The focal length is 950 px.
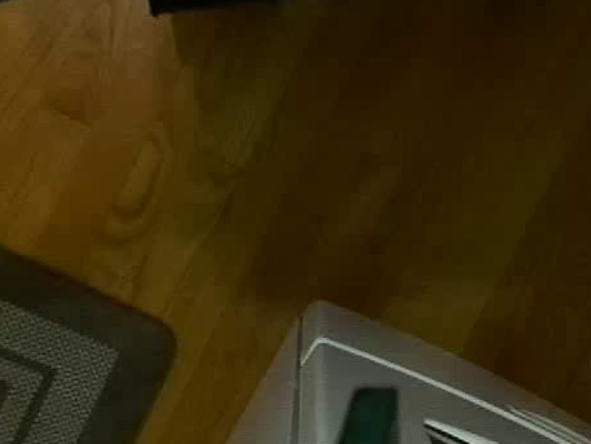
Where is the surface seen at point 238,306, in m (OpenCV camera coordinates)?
(-0.067, 0.105, 1.197)

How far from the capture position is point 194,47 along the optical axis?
1.168 meters

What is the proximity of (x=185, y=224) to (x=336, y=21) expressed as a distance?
30.2cm

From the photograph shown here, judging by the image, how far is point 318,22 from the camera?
116.1 cm

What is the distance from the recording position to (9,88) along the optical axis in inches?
46.47

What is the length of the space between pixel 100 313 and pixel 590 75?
2.174ft

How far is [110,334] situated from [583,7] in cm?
69.8

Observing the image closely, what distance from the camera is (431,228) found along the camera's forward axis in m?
1.180

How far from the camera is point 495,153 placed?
3.835 ft

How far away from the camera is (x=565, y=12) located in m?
1.151

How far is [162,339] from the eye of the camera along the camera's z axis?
119.0 cm

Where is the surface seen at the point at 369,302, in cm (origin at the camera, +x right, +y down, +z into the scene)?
(9.3, 10.0, 119.1)

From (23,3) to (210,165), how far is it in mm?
264

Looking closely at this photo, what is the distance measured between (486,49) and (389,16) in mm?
123

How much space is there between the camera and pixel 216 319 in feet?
3.935

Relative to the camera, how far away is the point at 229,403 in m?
1.209

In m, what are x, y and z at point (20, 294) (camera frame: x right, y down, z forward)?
(-0.317, 0.089, 1.191)

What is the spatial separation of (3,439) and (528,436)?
0.662 m
